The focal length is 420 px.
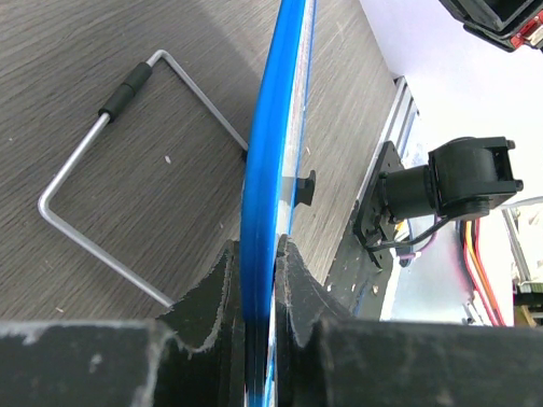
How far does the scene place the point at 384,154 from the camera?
0.58 metres

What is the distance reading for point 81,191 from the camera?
0.725ft

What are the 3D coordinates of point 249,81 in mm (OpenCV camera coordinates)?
(-19, -107, 369)

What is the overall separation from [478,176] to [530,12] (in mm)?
266

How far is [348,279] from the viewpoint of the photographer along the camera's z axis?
1.452 feet

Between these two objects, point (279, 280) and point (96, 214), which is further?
point (96, 214)

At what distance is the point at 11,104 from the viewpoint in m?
0.20

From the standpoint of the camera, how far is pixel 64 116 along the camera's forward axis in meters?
0.22

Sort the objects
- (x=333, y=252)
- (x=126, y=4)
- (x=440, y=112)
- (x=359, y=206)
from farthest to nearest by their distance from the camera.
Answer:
(x=440, y=112) > (x=359, y=206) > (x=333, y=252) > (x=126, y=4)

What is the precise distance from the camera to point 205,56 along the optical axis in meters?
0.33

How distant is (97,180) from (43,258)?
0.05 m

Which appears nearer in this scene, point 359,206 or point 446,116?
point 359,206

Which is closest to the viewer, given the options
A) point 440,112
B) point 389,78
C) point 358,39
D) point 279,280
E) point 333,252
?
point 279,280

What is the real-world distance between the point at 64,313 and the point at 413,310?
0.48 metres

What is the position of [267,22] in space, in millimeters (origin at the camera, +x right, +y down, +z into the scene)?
(-4, -180, 417)

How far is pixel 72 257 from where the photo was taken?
210mm

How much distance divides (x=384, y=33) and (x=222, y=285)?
2.304ft

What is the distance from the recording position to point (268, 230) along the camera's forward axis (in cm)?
9.5

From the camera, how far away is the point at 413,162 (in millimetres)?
714

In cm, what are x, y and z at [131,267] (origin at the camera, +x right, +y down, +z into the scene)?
(-7.8, 3.6, 23.7)

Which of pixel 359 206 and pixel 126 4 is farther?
pixel 359 206

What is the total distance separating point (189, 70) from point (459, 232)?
2.358ft

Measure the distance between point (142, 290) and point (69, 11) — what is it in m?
0.16
